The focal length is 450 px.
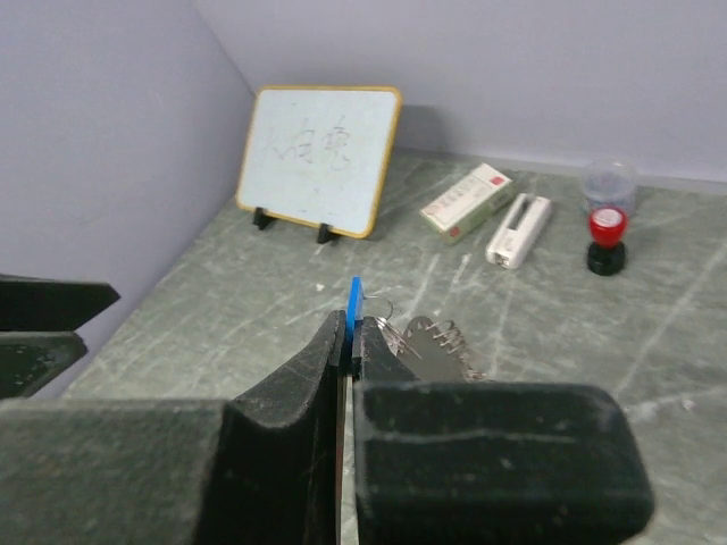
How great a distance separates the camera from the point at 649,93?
0.480 metres

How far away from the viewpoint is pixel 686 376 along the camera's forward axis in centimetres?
40.2

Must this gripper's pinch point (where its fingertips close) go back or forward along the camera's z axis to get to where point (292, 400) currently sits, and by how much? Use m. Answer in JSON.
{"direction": "back", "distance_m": 0.072}

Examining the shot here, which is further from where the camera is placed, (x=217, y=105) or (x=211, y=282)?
(x=217, y=105)

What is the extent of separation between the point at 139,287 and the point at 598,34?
2.538 feet

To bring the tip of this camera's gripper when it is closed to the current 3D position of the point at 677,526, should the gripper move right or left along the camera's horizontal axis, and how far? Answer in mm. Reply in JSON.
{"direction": "right", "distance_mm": 239}

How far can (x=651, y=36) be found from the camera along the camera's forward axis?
17.06 inches

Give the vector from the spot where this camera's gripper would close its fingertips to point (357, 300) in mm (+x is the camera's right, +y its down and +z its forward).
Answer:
(-2, -6, 4)

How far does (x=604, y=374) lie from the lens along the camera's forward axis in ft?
1.407

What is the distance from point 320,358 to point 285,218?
2.091ft

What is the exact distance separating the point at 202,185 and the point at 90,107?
22.2cm

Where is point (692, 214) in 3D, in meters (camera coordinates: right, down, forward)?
(0.357, -0.062, 0.493)

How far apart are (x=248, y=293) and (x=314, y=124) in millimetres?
279

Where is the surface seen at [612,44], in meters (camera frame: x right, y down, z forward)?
(0.250, -0.233, 0.458)

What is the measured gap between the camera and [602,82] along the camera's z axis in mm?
498

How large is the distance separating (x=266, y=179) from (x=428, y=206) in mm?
296

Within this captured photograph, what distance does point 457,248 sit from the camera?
585 mm

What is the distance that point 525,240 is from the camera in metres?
0.523

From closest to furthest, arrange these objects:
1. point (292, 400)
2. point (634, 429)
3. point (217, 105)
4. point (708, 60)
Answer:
1. point (292, 400)
2. point (634, 429)
3. point (708, 60)
4. point (217, 105)

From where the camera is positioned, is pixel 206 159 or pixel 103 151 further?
pixel 206 159

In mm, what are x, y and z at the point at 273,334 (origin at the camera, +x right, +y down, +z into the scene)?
(-136, 89, 614)

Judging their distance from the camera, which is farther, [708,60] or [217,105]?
[217,105]

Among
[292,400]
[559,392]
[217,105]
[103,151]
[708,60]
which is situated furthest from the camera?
[217,105]

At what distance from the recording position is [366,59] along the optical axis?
657 millimetres

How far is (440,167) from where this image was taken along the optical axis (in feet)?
2.267

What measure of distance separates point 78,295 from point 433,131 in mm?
560

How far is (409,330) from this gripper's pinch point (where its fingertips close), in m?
0.394
